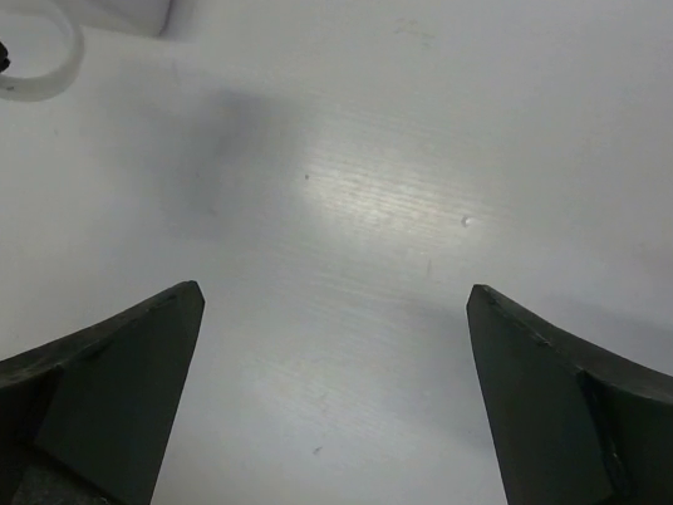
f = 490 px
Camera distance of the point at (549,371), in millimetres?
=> 89
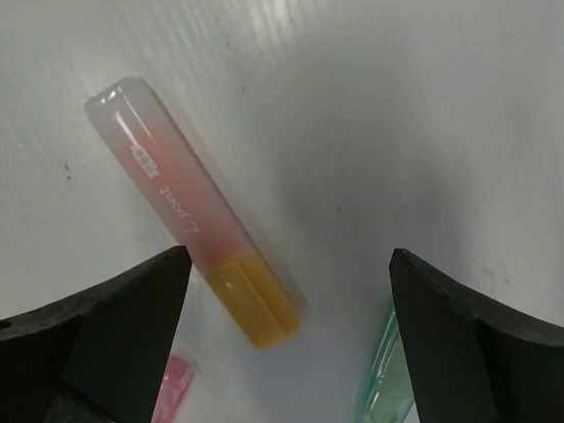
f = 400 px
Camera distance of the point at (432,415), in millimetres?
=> 101
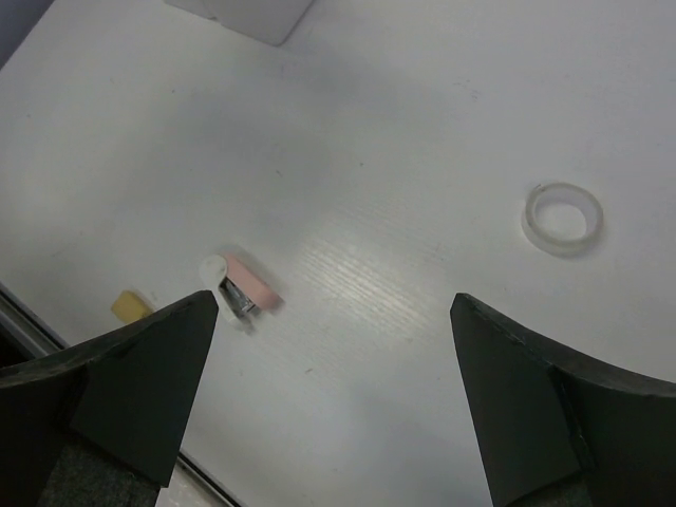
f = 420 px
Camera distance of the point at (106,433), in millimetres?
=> 84
